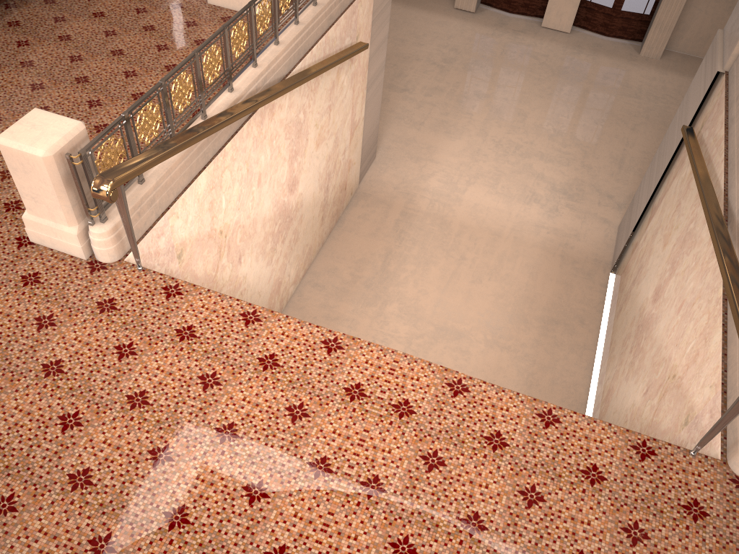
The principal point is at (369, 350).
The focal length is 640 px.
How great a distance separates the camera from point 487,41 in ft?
42.4

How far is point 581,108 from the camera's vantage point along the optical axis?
1163cm

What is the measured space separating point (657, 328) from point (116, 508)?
4.92 meters

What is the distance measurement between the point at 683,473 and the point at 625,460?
330 mm

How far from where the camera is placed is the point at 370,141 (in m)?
9.57

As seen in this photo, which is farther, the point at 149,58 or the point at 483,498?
the point at 149,58

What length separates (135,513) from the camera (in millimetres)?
3247

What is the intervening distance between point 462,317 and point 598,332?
179 cm

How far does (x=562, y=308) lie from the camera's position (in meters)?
8.50

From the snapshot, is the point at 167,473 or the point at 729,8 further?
the point at 729,8

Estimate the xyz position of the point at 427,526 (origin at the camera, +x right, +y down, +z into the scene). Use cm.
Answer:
(30, 93, 333)

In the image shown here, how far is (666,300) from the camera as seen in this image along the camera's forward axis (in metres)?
5.97

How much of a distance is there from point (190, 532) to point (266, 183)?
3.98 meters

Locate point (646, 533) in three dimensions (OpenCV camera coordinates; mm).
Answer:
(1484, 982, 3401)

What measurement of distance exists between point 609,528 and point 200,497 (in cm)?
218

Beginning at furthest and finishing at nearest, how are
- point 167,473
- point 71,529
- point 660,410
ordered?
point 660,410 → point 167,473 → point 71,529

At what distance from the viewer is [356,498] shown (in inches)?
134

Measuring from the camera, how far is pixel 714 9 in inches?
493

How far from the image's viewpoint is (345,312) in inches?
321

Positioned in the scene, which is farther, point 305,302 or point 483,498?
point 305,302

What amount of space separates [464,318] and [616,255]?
252 cm

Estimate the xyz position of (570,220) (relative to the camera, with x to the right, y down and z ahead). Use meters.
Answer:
(3.05, -1.97, 9.64)

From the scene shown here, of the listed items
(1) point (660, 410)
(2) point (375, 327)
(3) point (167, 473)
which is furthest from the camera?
(2) point (375, 327)
